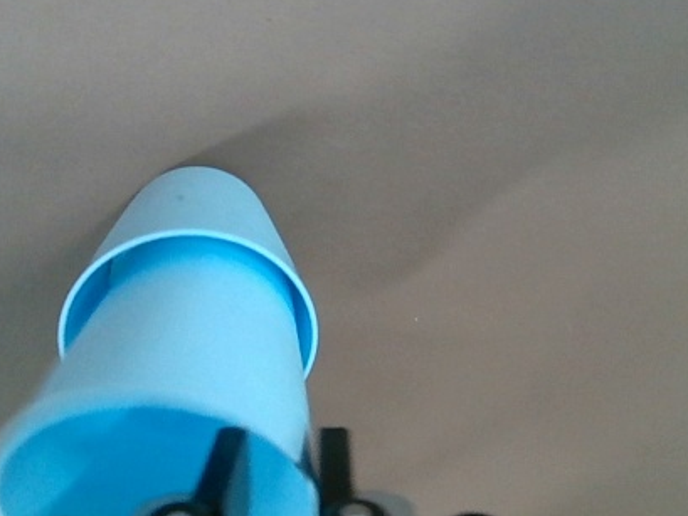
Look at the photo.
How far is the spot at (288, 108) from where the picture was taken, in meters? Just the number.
0.25
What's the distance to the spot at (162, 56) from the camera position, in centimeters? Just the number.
23
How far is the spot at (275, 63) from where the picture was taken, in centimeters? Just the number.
24
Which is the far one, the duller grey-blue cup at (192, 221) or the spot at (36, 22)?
spot at (36, 22)
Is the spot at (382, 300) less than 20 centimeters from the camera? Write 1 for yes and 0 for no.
0
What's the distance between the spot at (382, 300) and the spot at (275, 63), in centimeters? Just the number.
11
